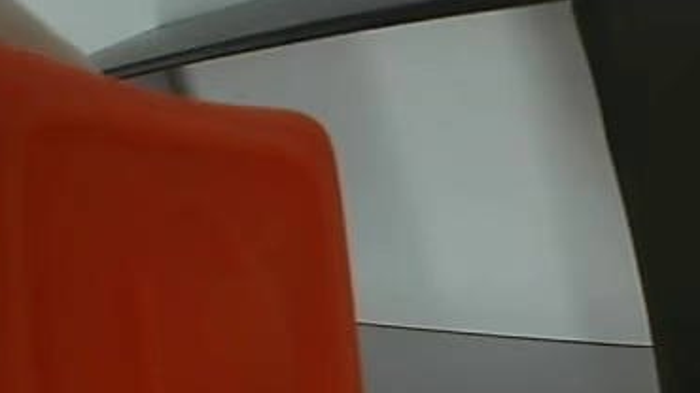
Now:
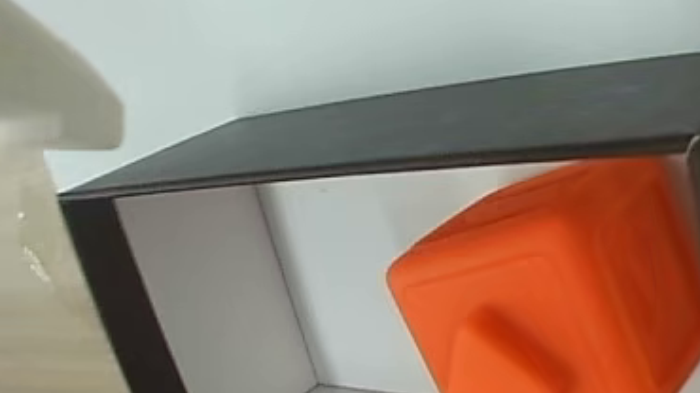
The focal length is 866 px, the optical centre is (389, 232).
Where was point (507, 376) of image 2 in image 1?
moved
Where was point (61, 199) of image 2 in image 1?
out of view
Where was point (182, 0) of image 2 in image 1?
out of view
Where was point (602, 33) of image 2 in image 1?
out of view
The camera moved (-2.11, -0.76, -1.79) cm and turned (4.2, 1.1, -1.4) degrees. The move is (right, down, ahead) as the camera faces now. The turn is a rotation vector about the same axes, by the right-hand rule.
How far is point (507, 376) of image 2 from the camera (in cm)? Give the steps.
Same point in image 1: it moved, so can't triangulate
Depth by eye ≈ 16.6 cm
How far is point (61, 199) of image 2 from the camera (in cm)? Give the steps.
Same point in image 1: out of view, so can't triangulate
Depth by eye ≈ 19.8 cm
